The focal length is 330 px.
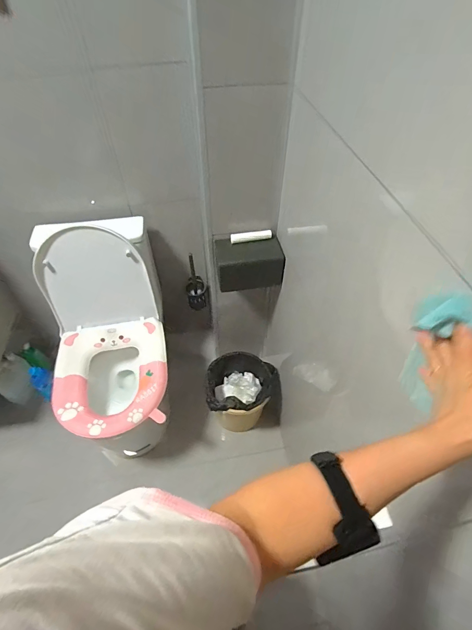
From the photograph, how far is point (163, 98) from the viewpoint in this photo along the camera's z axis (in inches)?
46.78

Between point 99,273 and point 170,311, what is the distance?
501 millimetres

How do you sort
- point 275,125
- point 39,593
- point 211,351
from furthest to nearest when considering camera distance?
point 211,351 → point 275,125 → point 39,593

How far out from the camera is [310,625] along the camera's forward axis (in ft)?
3.384

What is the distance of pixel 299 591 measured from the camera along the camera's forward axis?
1073 millimetres

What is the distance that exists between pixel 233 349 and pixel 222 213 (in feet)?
2.112

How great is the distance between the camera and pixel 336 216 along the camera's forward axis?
1.051m

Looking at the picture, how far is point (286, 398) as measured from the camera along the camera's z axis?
4.563 ft

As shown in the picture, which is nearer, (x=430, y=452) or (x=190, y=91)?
(x=430, y=452)

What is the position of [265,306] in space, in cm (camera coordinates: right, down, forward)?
(12.1, -3.3, 134.7)

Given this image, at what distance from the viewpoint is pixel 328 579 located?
1086 millimetres

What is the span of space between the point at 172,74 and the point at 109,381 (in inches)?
45.42

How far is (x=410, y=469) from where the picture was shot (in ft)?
0.968

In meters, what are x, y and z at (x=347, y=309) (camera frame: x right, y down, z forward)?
(0.405, -0.020, 1.192)

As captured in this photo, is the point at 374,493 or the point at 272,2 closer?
the point at 374,493

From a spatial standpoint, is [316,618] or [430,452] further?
[316,618]

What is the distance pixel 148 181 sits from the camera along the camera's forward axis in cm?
127.7

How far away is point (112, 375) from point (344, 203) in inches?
42.03

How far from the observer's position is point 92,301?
1.220m

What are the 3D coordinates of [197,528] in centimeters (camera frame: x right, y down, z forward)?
(-2.7, 14.9, 23.0)

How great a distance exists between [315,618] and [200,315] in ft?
4.104

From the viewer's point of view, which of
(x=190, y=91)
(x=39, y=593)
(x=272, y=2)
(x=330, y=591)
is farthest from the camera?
(x=330, y=591)

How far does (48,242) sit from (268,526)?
1.047 metres
